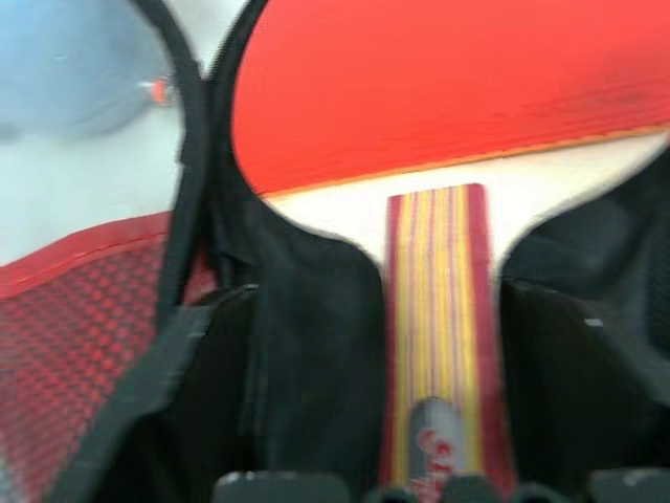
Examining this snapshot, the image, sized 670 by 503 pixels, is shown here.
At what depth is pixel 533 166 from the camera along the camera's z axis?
0.364 ft

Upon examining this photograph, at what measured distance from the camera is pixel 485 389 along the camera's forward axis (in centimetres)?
8.8

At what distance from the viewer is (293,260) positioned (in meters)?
0.12

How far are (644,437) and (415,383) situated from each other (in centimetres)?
4.3

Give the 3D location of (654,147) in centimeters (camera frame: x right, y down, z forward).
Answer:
(8.4, -2.7, 10.5)

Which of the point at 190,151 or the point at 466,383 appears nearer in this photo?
the point at 466,383

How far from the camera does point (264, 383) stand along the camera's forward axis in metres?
0.11

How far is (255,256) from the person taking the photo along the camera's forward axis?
12.8 centimetres

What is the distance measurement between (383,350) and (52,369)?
128mm

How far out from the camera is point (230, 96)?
6.27 inches

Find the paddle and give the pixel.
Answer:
(450,94)

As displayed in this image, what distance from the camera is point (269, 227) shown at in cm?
13.0

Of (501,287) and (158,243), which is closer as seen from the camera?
(501,287)

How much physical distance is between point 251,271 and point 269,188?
0.096 ft

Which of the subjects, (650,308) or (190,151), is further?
(190,151)

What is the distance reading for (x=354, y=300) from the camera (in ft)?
0.36

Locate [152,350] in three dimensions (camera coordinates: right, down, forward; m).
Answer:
(-0.029, 0.016, 0.067)

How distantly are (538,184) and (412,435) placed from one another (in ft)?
0.23
